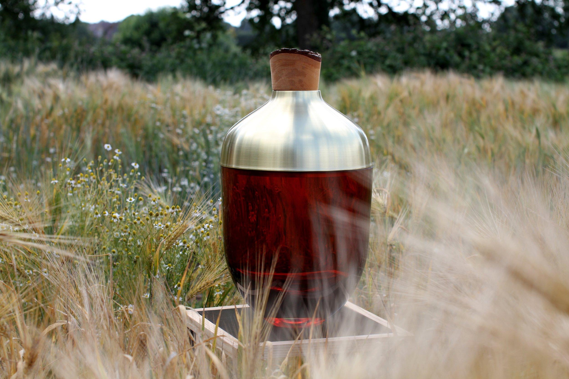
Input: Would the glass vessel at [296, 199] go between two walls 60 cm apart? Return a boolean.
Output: True
